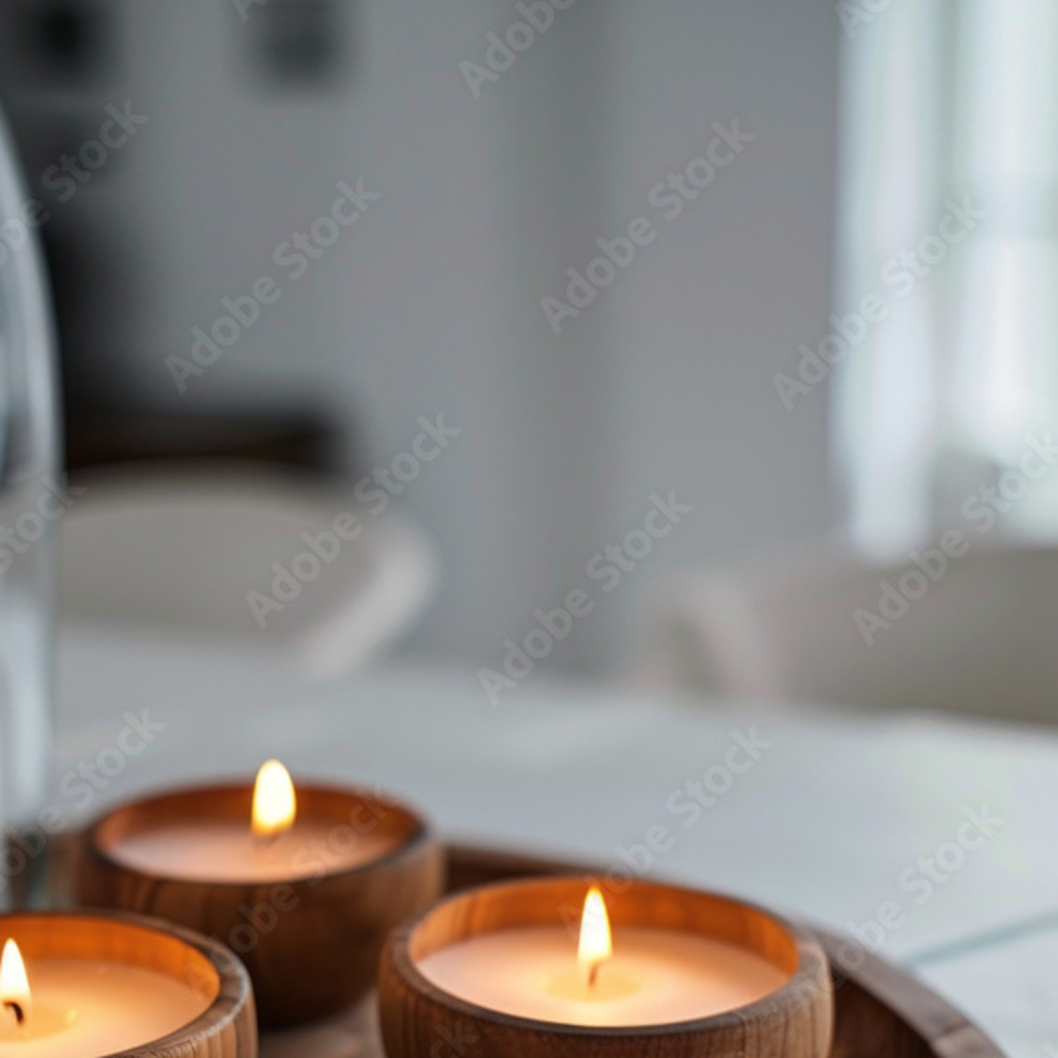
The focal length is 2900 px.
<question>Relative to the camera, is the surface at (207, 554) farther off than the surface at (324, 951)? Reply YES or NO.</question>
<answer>YES</answer>
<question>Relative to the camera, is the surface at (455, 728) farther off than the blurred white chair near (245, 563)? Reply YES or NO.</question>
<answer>NO</answer>
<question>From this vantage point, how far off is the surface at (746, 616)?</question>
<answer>about 3.06m</answer>
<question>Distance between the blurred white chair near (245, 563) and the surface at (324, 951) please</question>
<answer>about 1.70m</answer>
